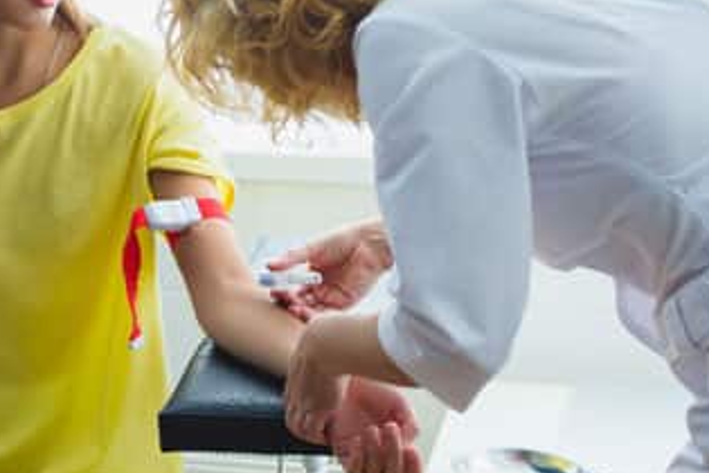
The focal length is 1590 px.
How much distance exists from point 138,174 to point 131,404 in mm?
246

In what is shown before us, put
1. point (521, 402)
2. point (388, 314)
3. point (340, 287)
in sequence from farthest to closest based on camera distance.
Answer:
point (521, 402) → point (340, 287) → point (388, 314)

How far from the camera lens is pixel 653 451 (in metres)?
1.93

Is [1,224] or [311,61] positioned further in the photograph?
[1,224]

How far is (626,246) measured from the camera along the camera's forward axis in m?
1.23

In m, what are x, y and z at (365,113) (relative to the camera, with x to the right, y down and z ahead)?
(0.01, -0.09, 1.15)

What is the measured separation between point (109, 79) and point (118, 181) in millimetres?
109

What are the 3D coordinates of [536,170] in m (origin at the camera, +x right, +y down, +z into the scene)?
(0.13, -0.05, 1.17)

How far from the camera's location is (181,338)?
89.7 inches

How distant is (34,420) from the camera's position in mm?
1668

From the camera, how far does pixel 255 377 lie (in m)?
1.40

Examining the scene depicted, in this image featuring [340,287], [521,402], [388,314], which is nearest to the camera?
[388,314]

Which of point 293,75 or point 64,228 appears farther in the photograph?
point 64,228

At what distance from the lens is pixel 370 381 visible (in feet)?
4.35

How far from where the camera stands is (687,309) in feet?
3.90

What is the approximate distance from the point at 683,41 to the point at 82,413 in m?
0.81

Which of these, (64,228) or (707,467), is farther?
(64,228)

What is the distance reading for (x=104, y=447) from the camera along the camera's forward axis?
65.6 inches

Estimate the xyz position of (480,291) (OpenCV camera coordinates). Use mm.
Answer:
(86, 38, 1096)

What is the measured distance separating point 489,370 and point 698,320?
175 millimetres

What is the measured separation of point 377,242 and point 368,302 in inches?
2.5

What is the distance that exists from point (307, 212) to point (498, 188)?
3.74 feet

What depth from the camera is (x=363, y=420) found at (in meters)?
1.31
